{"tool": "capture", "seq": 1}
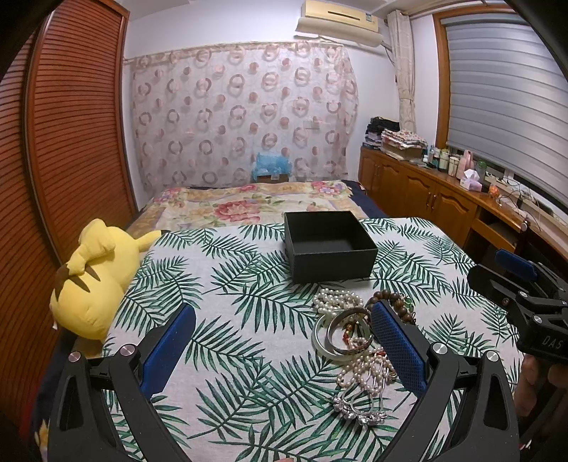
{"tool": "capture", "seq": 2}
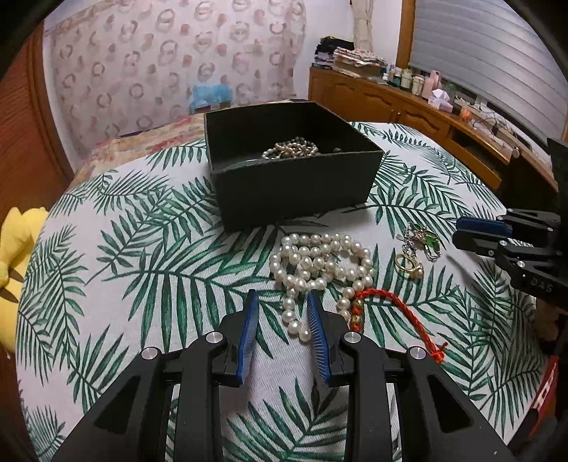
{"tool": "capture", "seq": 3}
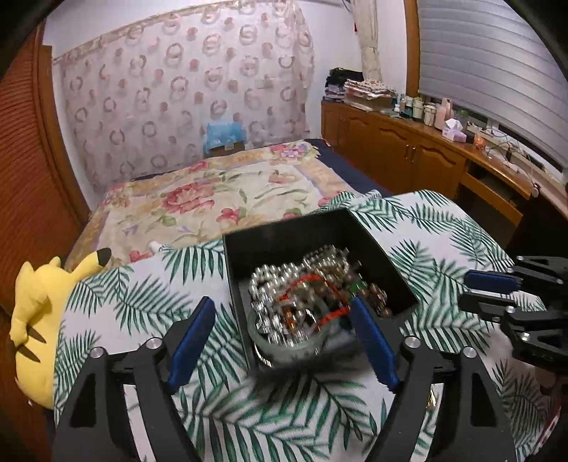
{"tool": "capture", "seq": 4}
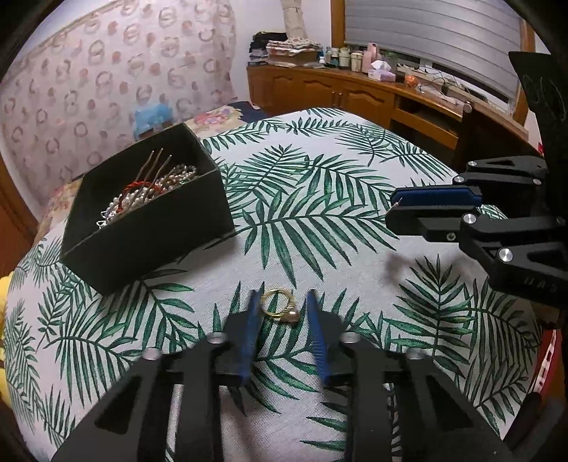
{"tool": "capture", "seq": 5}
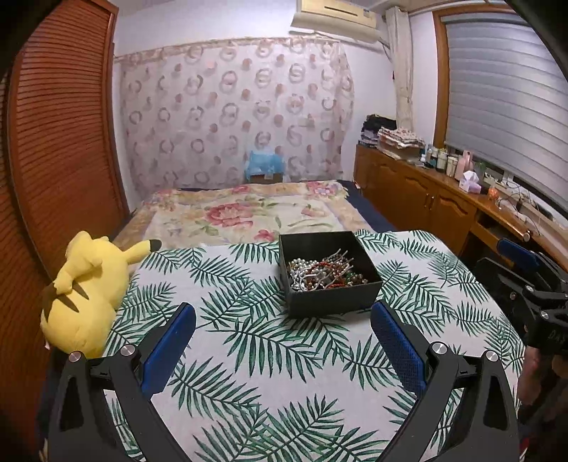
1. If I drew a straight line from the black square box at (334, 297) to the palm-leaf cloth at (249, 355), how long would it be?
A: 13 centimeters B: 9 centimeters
A
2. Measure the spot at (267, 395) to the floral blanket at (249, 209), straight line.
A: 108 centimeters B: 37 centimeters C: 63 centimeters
A
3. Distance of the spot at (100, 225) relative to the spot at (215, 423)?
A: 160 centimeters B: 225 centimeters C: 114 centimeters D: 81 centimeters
C
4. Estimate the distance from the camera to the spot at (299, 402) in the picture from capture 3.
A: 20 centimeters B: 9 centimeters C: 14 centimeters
C
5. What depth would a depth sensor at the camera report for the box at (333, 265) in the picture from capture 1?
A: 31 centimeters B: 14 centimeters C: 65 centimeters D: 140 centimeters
A
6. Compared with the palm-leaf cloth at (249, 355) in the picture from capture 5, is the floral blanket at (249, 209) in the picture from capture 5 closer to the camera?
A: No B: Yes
A
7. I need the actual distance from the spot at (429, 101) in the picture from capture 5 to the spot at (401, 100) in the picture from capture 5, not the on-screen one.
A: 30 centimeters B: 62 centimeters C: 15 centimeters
A
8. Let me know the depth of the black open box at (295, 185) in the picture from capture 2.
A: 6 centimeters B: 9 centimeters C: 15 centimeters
C
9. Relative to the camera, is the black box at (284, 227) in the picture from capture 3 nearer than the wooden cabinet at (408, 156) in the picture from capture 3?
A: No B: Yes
B
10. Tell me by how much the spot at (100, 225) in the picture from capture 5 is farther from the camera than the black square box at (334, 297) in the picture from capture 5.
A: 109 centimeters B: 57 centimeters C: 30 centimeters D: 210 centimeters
B
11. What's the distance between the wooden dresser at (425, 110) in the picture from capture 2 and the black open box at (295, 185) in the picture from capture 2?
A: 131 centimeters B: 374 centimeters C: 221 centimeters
A
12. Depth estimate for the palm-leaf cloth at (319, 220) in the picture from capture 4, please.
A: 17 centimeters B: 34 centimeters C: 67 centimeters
A
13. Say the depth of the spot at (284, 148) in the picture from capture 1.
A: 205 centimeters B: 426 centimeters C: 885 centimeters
A
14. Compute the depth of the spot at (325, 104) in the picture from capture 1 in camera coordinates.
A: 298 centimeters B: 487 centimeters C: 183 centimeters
C
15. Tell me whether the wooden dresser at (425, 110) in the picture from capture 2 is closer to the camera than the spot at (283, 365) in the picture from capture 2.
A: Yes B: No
B
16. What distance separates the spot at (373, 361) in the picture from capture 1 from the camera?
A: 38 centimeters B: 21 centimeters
B
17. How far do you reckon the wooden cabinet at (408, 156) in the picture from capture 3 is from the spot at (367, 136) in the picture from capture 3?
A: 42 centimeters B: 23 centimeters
A
